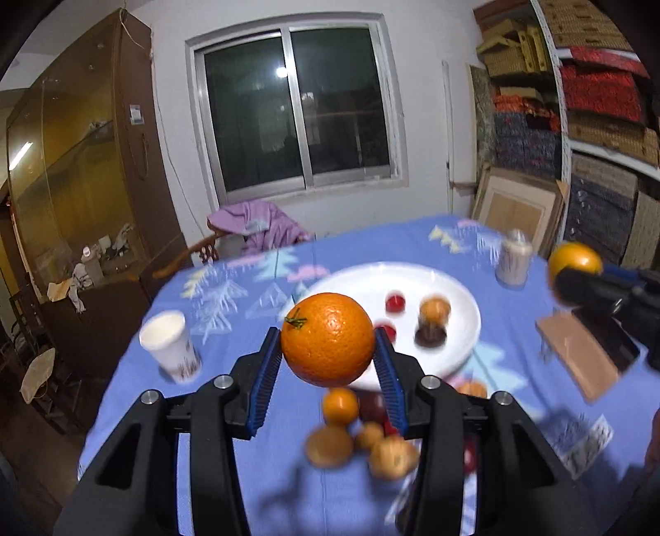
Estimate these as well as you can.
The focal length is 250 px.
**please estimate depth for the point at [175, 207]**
50.0 in.

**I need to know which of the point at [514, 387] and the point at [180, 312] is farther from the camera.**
The point at [180, 312].

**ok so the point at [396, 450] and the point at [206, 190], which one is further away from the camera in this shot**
The point at [206, 190].

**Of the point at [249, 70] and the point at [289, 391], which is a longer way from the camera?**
The point at [249, 70].

